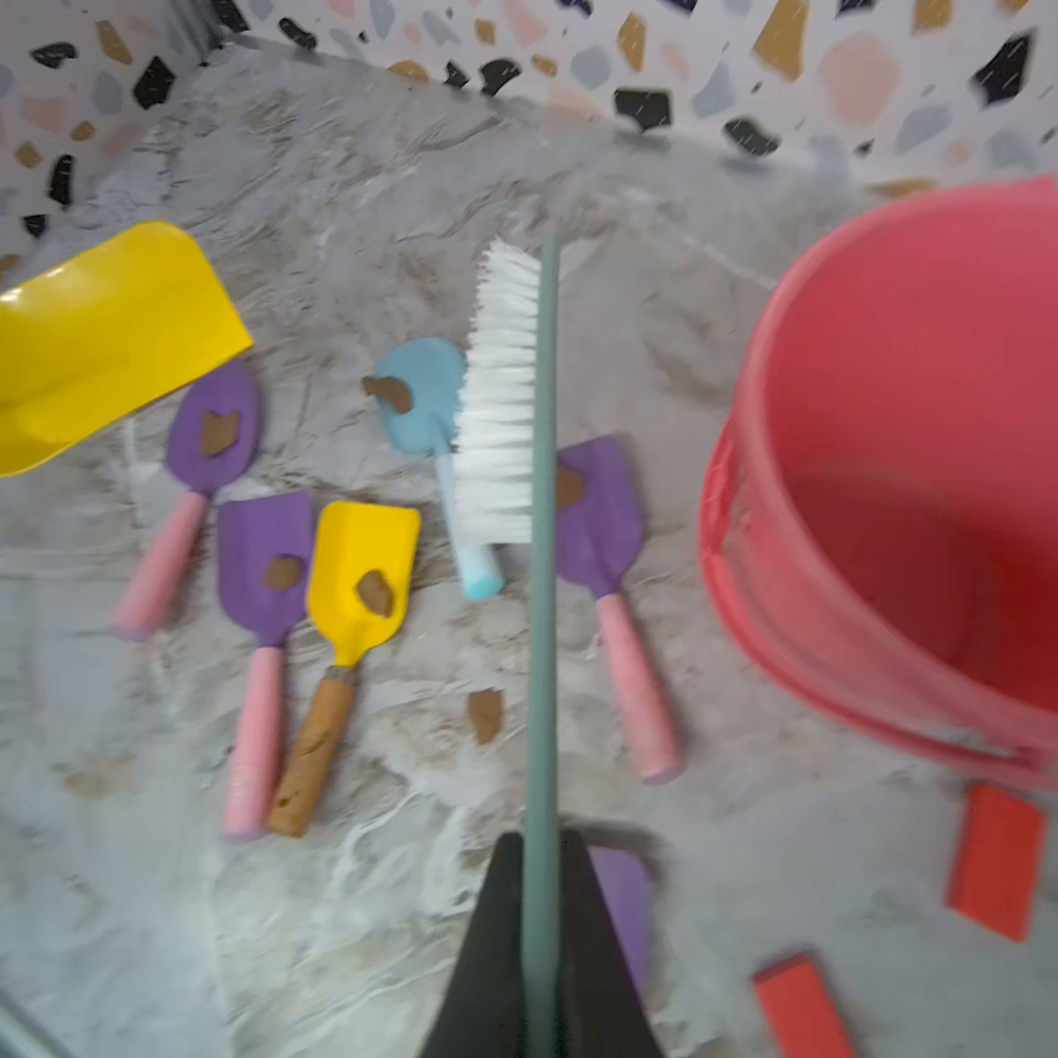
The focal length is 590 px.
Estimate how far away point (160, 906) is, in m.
0.339
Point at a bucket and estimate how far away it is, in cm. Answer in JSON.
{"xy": [1049, 504], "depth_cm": 28.6}
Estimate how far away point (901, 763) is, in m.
0.330
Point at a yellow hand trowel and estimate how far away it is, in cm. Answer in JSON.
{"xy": [368, 538], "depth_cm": 39.7}
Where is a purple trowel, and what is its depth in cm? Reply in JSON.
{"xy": [262, 526], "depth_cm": 41.0}
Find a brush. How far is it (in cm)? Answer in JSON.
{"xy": [509, 428], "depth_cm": 12.1}
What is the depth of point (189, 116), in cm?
61.0
